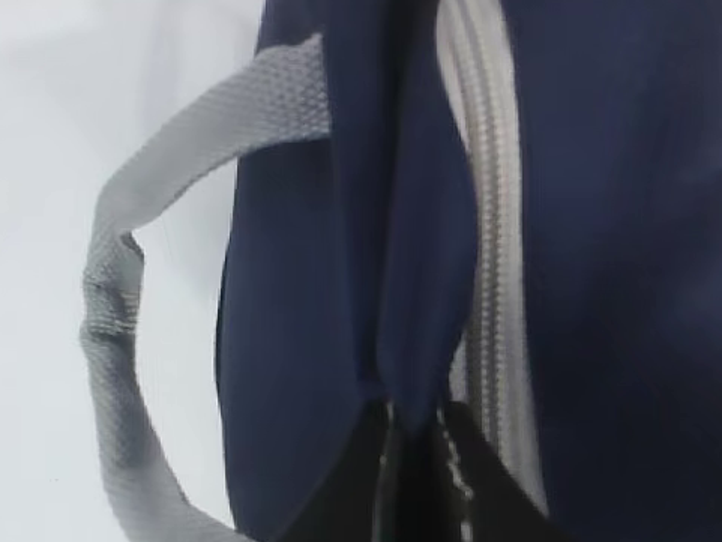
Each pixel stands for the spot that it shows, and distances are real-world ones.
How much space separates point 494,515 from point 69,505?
29.0 centimetres

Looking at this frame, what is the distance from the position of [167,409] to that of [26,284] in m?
0.087

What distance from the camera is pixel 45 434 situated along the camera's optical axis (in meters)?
0.333

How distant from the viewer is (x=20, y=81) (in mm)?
367

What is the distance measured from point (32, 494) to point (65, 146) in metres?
0.158

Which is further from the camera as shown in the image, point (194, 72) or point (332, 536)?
point (194, 72)

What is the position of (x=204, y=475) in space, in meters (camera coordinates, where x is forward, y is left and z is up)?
(0.327, 0.067, -0.088)

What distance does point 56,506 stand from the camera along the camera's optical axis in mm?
327

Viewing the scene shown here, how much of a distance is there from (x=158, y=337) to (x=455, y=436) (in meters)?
0.260

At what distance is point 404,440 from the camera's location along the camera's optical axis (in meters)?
0.102

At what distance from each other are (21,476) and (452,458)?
290 millimetres

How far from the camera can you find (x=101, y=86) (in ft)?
1.196

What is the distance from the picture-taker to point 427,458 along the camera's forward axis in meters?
0.099

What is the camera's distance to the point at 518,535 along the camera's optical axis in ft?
0.258

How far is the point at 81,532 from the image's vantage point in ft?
1.064

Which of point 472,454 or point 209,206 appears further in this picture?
point 209,206

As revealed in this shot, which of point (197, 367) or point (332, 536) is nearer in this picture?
point (332, 536)

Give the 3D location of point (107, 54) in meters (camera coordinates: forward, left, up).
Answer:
(0.368, 0.123, 0.105)

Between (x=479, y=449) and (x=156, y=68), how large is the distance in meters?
0.315

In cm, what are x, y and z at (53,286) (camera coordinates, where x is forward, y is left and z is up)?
(34.6, 13.9, -0.7)

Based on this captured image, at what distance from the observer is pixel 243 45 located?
36.4 centimetres
